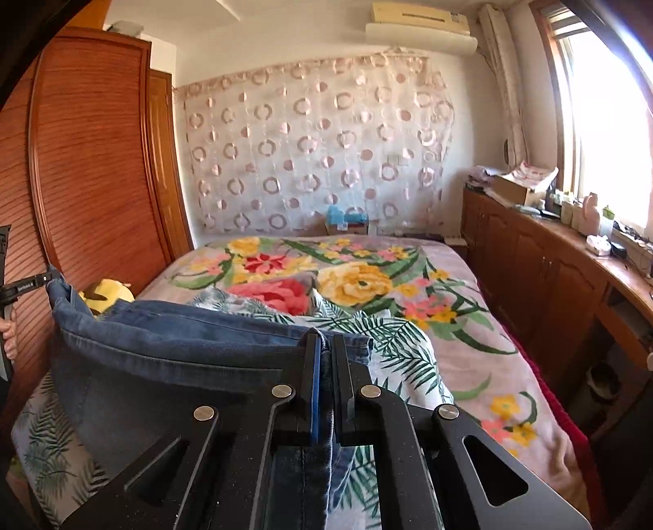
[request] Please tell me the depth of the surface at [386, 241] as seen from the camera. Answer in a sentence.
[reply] The surface at [386, 241] is at a depth of 113.5 centimetres.
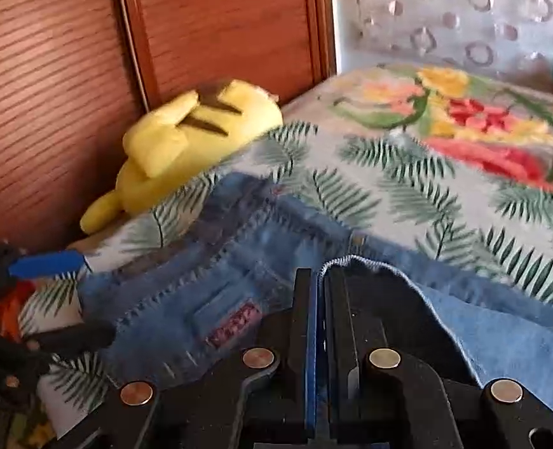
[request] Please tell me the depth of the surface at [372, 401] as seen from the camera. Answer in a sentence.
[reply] The surface at [372, 401] is at a depth of 7.2 centimetres.
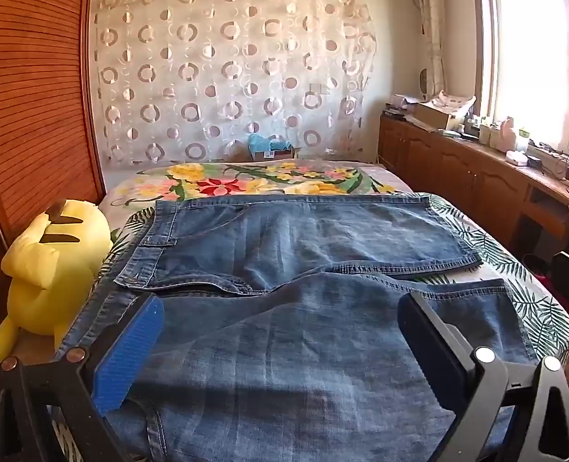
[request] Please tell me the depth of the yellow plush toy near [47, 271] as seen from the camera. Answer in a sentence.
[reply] The yellow plush toy near [47, 271] is at a depth of 37.9 centimetres.
